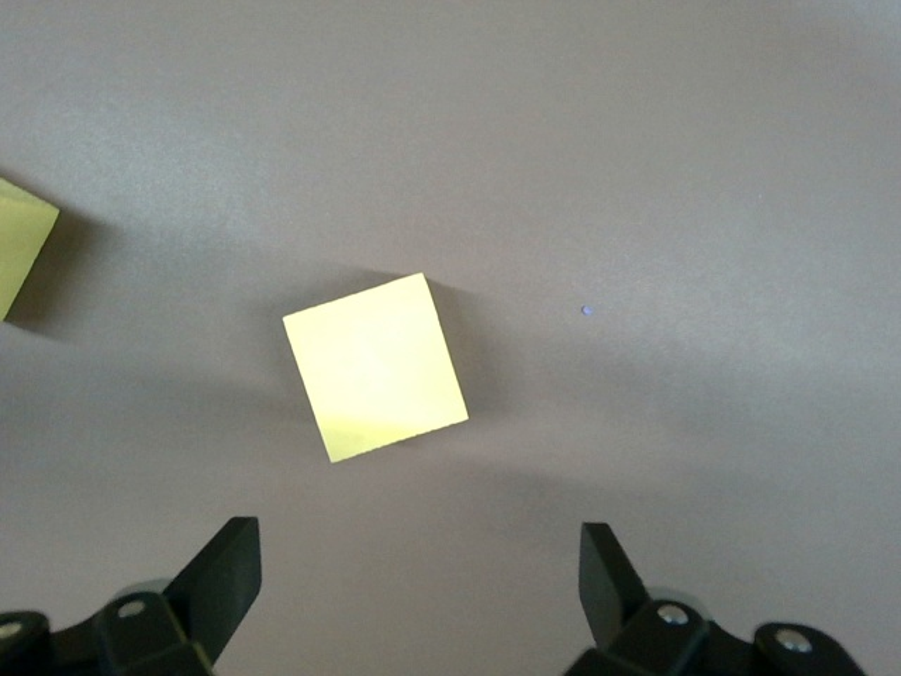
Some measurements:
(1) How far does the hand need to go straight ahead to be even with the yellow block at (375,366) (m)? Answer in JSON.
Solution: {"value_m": 0.062}
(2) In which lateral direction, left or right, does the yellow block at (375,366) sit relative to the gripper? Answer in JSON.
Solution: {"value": "left"}
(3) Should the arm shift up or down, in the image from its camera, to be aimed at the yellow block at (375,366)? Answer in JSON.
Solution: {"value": "up"}
